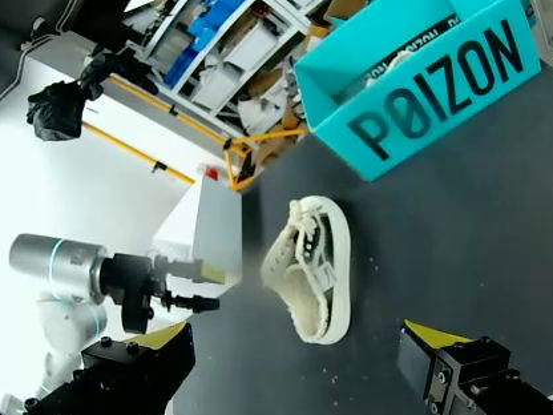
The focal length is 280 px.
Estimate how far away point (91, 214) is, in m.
1.557
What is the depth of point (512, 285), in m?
0.253
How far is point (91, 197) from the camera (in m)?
1.600
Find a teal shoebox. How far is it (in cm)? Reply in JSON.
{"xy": [374, 109], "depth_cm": 36.2}
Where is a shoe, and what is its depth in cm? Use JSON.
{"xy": [306, 262], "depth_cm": 39.3}
